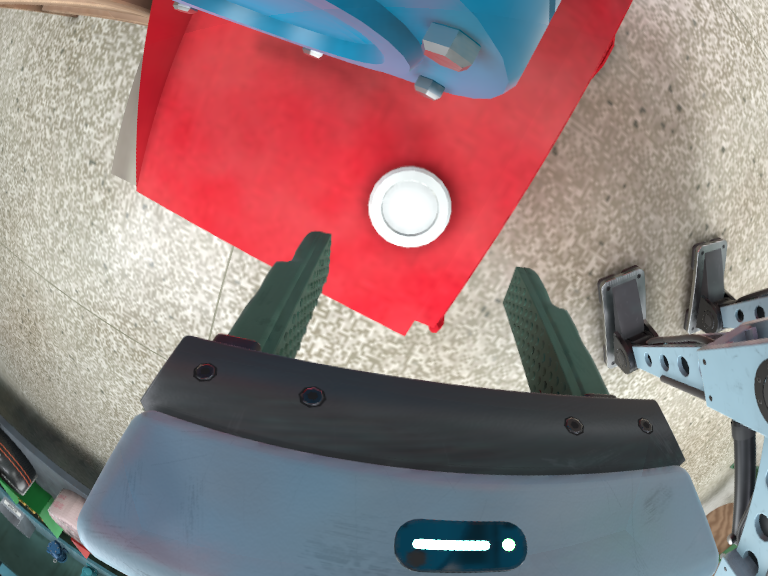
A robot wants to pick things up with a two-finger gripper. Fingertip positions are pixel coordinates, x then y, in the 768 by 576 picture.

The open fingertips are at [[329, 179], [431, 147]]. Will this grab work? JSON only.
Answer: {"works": false, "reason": "slips"}

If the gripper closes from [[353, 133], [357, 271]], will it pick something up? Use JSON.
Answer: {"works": false, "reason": "misses"}

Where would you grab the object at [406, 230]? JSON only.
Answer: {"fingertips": [[352, 209], [467, 201]]}

